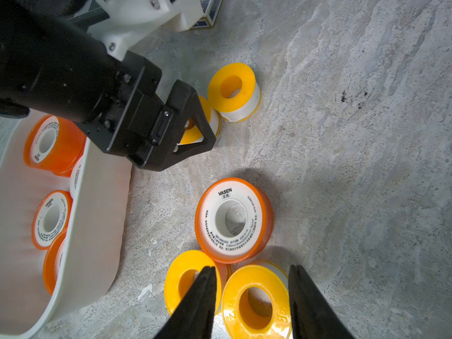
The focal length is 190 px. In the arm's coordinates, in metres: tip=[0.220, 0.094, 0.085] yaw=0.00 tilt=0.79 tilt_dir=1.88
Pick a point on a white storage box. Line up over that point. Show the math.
White storage box: at (90, 272)
Spot straight below the gripper: (276, 254)
Error right in the picture ≈ -0.173 m
Error up in the picture ≈ -0.017 m
Picture right, in the arm's axes = (cos(yaw), sin(yaw)) = (cos(0.00), sin(0.00)) = (1.000, 0.000)
Picture up, in the arm's axes = (-sin(yaw), cos(yaw)) = (0.000, 1.000)
Move = error right × picture right + error up × picture up = -0.173 × (1.000, 0.000) + (-0.017) × (0.000, 1.000) = (-0.173, -0.017) m
Target = tip + move = (0.220, 0.094) + (-0.173, -0.017) = (0.047, 0.077) m
Length of the move = √((-0.173)² + (-0.017)²) = 0.174 m
Lined up before moving (within 0.02 m)? 0.174 ≥ 0.02, so no
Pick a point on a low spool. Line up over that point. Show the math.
Low spool: at (260, 274)
Spot straight below the gripper: (276, 254)
Error right in the picture ≈ -0.009 m
Error up in the picture ≈ -0.011 m
Picture right, in the arm's axes = (cos(yaw), sin(yaw)) = (cos(0.00), sin(0.00)) = (1.000, 0.000)
Picture up, in the arm's axes = (-sin(yaw), cos(yaw)) = (0.000, 1.000)
Move = error right × picture right + error up × picture up = -0.009 × (1.000, 0.000) + (-0.011) × (0.000, 1.000) = (-0.009, -0.011) m
Target = tip + move = (0.220, 0.094) + (-0.009, -0.011) = (0.211, 0.083) m
Length of the move = √((-0.009)² + (-0.011)²) = 0.014 m
Lined up before moving (within 0.02 m)? 0.014 < 0.02, so yes
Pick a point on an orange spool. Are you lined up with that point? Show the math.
Orange spool: at (56, 140)
Spot straight below the gripper: (276, 254)
Error right in the picture ≈ -0.253 m
Error up in the picture ≈ 0.114 m
Picture right, in the arm's axes = (cos(yaw), sin(yaw)) = (cos(0.00), sin(0.00)) = (1.000, 0.000)
Picture up, in the arm's axes = (-sin(yaw), cos(yaw)) = (0.000, 1.000)
Move = error right × picture right + error up × picture up = -0.253 × (1.000, 0.000) + 0.114 × (0.000, 1.000) = (-0.253, 0.114) m
Target = tip + move = (0.220, 0.094) + (-0.253, 0.114) = (-0.033, 0.208) m
Length of the move = √((-0.253)² + 0.114²) = 0.277 m
Lined up (within 0.02 m)? 0.277 ≥ 0.02, so no
